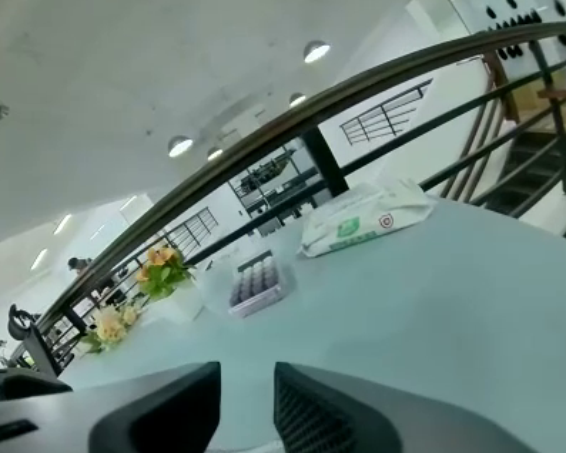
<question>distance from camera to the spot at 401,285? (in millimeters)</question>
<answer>198 millimeters</answer>
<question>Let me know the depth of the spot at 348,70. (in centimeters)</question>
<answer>461.1 centimeters</answer>
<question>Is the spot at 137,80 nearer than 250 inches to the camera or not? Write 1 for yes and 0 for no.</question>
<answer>1</answer>
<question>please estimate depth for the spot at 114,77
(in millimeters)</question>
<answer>2164 millimeters</answer>
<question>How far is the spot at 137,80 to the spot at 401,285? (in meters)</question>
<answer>3.990 meters</answer>
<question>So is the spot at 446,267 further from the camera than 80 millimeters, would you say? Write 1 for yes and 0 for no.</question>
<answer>1</answer>
